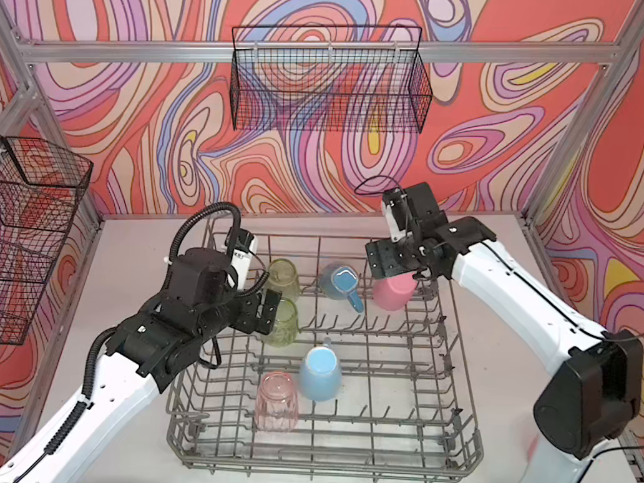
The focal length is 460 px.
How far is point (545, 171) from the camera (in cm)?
119.7
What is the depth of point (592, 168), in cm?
105.6
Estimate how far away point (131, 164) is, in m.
1.150
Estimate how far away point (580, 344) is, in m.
0.486
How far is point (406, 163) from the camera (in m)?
1.172
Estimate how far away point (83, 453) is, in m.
0.438
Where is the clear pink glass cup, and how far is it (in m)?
(277, 398), 0.784 m
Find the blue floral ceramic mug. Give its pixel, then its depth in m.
(337, 281), 0.898 m
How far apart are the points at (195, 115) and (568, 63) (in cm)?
82.6
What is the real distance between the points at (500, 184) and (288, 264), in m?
0.664
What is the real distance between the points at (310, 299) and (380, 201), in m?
0.394
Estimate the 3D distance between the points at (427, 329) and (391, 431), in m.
0.220
